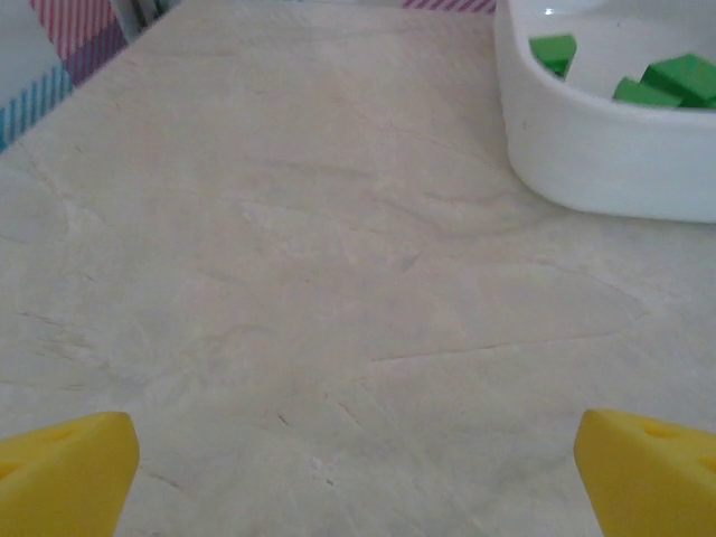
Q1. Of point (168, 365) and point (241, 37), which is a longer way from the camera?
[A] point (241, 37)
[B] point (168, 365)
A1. [A]

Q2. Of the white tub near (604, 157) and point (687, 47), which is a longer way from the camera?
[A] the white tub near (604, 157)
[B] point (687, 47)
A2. [B]

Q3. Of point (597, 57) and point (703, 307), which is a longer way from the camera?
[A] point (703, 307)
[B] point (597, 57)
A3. [B]

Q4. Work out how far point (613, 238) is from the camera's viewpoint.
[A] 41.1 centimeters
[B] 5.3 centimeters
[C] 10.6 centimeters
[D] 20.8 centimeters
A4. [D]

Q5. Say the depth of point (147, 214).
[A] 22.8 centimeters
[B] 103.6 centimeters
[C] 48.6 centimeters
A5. [A]

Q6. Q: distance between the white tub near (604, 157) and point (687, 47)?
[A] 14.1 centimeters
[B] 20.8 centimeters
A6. [B]

